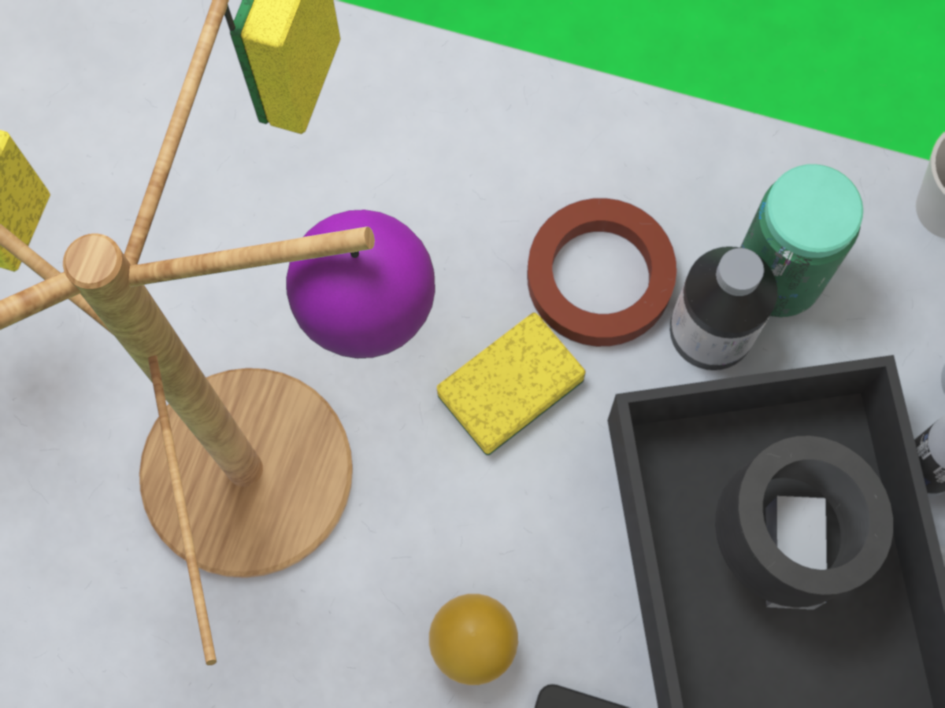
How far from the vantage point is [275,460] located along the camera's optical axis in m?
1.074

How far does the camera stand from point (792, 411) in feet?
3.578

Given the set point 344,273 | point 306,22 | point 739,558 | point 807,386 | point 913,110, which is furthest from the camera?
point 913,110

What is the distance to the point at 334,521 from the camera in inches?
41.80

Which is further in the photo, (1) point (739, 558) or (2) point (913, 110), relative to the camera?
(2) point (913, 110)

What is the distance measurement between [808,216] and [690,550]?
257 millimetres

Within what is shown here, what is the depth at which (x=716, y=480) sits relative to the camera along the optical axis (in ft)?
3.529

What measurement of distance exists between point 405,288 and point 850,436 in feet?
1.777

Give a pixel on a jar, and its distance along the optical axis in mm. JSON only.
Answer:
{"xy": [805, 232], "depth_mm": 988}

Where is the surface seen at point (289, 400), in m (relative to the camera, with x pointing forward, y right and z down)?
(1.087, -0.137, 0.035)

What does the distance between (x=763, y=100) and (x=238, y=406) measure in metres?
1.051

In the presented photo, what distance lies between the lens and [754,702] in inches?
40.50

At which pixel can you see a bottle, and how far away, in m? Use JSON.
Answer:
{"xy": [722, 307], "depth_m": 1.005}

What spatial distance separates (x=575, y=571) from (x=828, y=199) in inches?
12.67

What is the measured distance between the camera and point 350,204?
3.767ft

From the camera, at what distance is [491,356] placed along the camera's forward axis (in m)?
1.084

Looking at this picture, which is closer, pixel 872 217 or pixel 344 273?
pixel 344 273

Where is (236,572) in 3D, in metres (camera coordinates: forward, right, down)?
(1.050, -0.171, 0.158)

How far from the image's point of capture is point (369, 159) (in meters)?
1.160
